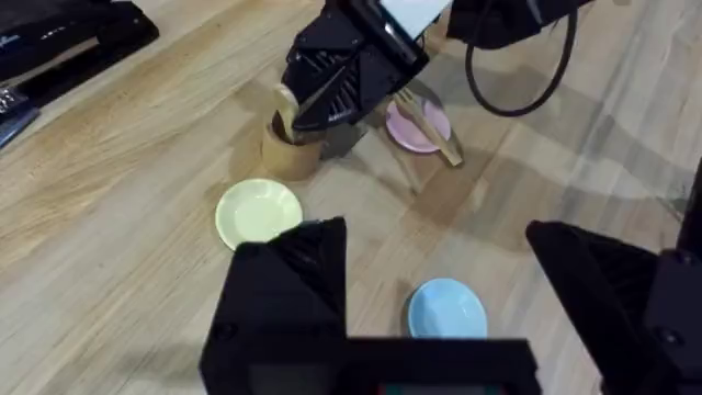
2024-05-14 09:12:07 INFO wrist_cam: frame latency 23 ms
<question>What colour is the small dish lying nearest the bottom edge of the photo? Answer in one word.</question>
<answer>Blue</answer>
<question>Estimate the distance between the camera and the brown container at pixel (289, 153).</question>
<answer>about 36.3 cm</answer>
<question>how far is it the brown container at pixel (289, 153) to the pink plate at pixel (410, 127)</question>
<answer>about 16.9 cm</answer>
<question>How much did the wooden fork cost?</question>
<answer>The photo doesn't show what the fork cost, so I can't tell.</answer>
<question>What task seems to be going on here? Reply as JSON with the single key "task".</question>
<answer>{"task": "a robot arm is handling a utensil at a small cup on a table"}</answer>
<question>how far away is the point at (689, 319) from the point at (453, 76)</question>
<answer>about 46.5 cm</answer>
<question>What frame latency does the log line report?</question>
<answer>23 ms</answer>
